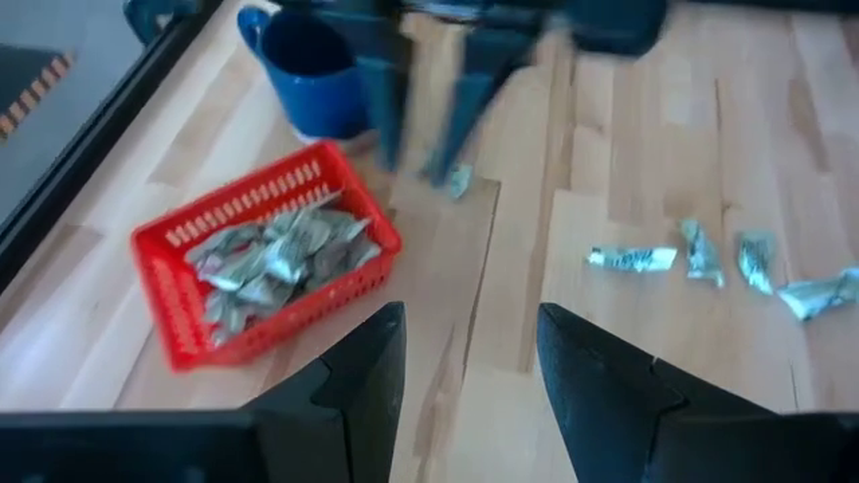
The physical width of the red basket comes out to 15.0 cm.
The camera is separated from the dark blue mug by 37.5 cm.
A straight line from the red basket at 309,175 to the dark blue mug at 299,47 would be 12.8 cm long.
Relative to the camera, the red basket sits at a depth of 33.1 cm.
